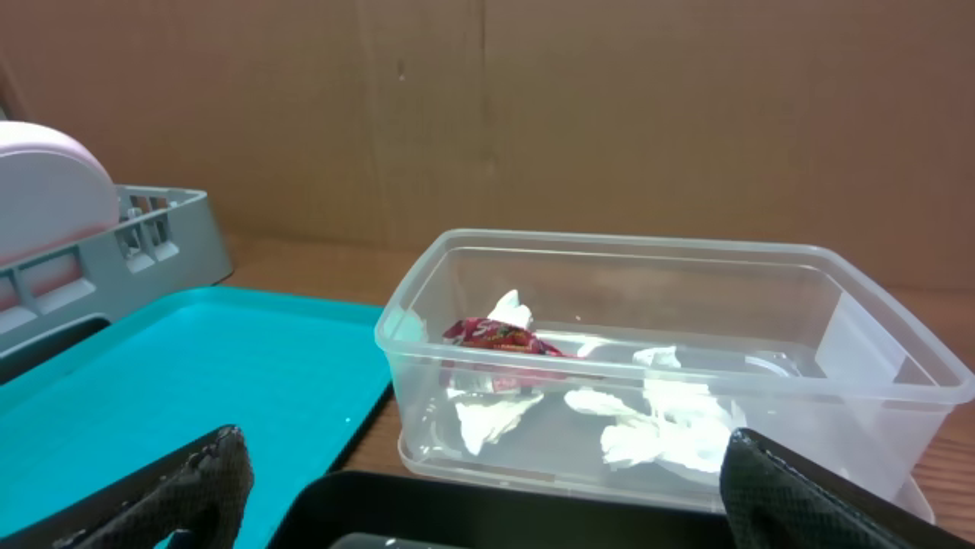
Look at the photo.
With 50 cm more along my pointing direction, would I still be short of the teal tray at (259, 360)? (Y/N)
N

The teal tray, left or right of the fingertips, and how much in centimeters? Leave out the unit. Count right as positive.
-20.5

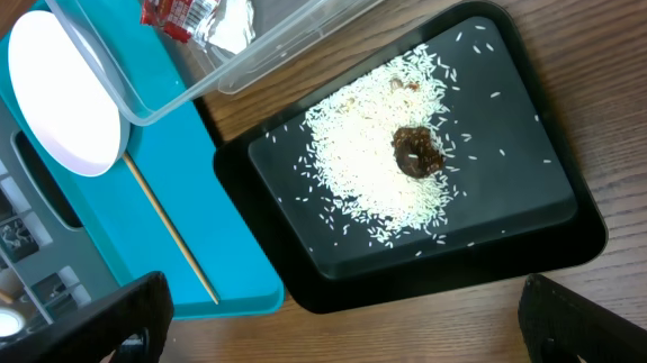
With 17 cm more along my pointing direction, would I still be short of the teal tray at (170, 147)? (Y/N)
Y

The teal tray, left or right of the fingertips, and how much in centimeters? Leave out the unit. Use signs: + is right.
-19.5

